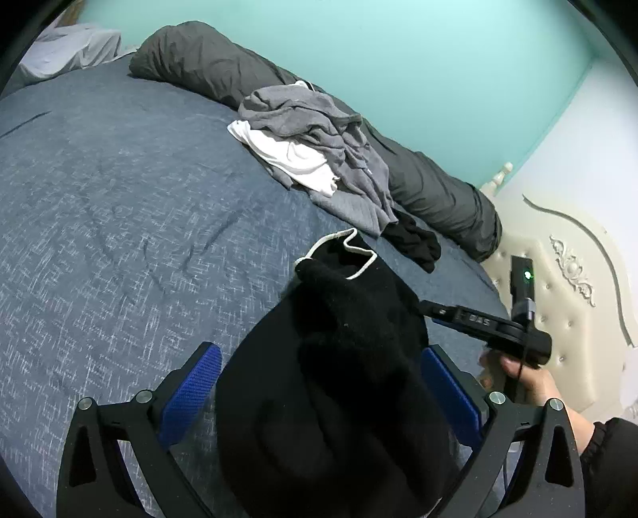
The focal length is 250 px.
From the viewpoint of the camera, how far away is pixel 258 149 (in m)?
0.48

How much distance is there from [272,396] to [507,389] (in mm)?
248

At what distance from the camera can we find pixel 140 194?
0.25 metres

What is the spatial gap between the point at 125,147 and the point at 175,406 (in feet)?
1.41

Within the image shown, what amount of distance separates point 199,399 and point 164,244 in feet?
0.68

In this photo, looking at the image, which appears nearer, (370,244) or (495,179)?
(370,244)

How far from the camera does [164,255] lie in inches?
8.77

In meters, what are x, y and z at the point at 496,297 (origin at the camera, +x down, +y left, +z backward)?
(0.115, -0.791, -0.886)

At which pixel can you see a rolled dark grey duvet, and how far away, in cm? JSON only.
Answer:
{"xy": [431, 187], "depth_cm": 89.0}

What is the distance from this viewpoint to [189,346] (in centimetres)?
18.7

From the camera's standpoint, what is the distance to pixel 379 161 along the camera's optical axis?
77.0 cm

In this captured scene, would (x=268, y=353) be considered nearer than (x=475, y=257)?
Yes

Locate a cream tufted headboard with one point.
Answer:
(566, 287)

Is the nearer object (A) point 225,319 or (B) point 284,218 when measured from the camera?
(A) point 225,319

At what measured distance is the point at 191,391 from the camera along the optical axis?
0.08 metres

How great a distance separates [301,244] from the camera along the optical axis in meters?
0.38

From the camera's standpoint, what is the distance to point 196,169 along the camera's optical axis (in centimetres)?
34.3

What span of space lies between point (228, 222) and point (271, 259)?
0.258ft

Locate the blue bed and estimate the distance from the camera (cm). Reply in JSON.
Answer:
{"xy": [120, 207], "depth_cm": 21.5}

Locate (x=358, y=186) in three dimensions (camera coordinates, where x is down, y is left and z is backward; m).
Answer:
(-0.214, -0.099, -0.589)
